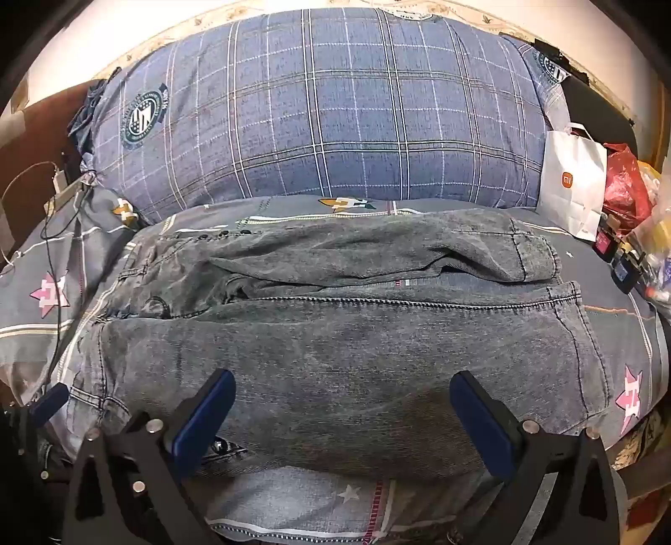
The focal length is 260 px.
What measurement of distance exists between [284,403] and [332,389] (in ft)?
0.126

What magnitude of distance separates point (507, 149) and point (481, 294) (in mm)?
405

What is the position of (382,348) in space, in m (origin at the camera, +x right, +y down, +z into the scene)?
(0.036, 0.045, 0.210)

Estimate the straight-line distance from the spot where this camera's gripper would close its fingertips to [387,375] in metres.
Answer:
0.081

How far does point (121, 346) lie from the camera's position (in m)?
0.183

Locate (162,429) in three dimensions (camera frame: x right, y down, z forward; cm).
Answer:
(-5.8, 4.4, 6.2)

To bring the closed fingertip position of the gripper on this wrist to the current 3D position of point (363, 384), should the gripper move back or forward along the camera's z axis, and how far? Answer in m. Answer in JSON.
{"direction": "forward", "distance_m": 0.063}

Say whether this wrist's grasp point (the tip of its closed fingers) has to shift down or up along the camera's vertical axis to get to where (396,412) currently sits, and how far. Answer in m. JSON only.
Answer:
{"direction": "down", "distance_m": 0.051}

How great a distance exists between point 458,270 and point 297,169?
34.4 cm

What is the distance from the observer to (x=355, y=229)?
0.301 m

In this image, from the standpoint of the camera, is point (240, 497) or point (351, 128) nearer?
point (240, 497)

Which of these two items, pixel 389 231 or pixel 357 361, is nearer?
pixel 357 361

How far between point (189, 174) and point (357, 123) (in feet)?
1.146

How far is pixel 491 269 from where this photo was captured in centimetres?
25.1

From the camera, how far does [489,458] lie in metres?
0.066

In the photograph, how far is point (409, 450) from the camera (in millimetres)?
156

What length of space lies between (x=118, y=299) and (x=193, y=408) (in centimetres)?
31.5

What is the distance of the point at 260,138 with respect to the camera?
1.336 feet

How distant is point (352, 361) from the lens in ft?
0.662

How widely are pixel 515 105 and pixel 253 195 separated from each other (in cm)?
61.2

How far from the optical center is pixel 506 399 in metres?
0.171

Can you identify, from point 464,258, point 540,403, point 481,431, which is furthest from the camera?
point 464,258

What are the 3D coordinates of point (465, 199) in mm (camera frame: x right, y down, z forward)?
(268, -202, 476)

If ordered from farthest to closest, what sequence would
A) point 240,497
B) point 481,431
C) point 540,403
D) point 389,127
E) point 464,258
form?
point 389,127 > point 464,258 > point 540,403 > point 240,497 > point 481,431

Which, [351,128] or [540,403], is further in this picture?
[351,128]

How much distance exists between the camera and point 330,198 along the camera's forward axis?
0.486m

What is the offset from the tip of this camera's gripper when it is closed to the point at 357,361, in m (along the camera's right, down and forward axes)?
(0.014, 0.017, 0.073)
